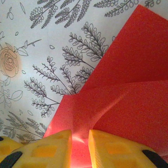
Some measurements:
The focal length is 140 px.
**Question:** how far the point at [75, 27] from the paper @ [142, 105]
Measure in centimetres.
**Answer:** around 5.5 centimetres

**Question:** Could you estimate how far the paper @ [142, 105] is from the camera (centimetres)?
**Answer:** around 6.8 centimetres

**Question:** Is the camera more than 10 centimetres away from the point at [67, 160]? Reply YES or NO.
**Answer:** NO

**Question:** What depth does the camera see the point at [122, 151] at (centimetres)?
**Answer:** around 7.2 centimetres

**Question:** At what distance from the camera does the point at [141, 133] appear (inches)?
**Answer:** around 2.8 inches

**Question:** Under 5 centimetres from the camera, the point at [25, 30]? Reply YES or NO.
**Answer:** NO

